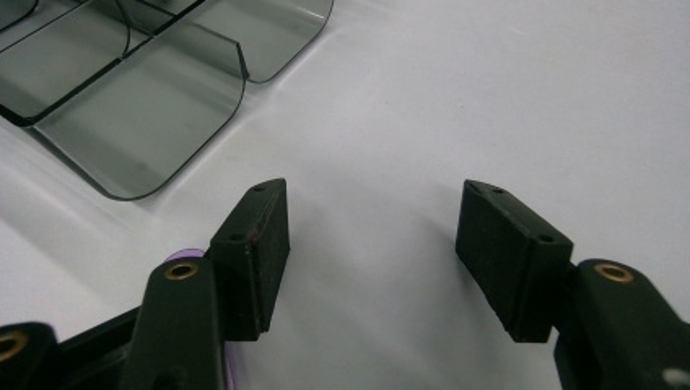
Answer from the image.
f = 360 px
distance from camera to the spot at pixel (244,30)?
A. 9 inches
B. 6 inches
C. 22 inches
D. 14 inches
B

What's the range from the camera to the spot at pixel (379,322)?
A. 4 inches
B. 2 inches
A

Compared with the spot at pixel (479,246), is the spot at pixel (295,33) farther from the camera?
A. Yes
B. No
A

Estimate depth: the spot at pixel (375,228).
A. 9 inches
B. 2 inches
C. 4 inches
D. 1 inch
C

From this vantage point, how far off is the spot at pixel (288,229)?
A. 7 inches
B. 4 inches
B

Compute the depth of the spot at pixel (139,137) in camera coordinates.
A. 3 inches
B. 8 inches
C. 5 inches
C

